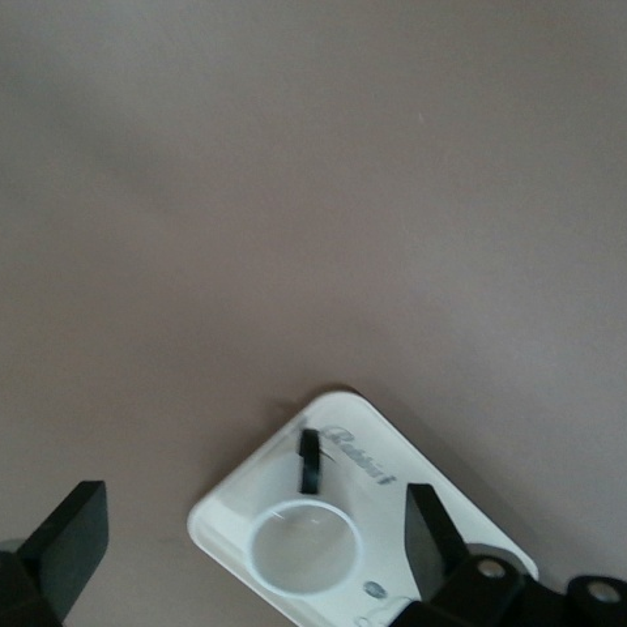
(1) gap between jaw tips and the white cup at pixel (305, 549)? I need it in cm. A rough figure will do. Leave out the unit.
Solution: 31
